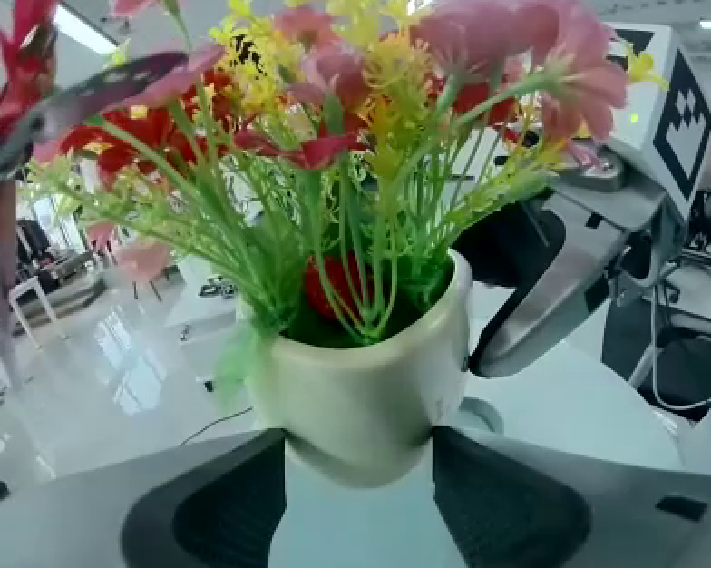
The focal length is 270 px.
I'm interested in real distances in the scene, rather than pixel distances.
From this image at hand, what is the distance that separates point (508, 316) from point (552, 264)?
0.104 feet

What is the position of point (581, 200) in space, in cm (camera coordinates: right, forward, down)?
(11.2, 11.0, -4.3)

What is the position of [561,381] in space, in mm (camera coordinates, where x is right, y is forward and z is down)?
(261, 284, 122)

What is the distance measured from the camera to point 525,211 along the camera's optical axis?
148 mm

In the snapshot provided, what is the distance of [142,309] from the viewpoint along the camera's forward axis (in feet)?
8.269

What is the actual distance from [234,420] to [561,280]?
1.354 m

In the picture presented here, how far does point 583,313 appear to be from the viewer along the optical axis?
105 millimetres

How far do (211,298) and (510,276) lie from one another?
136.0 cm

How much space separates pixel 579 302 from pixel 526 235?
65mm

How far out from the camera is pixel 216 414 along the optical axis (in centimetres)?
116.8

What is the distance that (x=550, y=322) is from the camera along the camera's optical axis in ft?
0.340

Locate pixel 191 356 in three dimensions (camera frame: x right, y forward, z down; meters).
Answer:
(-0.800, 1.198, 0.346)

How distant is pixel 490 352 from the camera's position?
0.372 feet

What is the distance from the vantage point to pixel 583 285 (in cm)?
9.7

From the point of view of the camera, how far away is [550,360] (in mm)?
319

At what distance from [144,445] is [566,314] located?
1.692m

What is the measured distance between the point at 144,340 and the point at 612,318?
2.936 m

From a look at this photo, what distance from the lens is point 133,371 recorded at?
1622 millimetres
